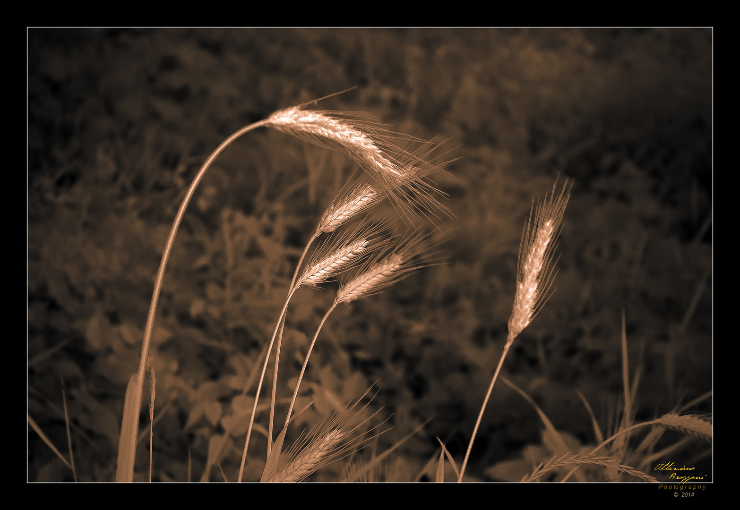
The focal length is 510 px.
**Ignore everything else; how wide is the arching wheat stalk at (530,279) (inches)?**
0.9 inches

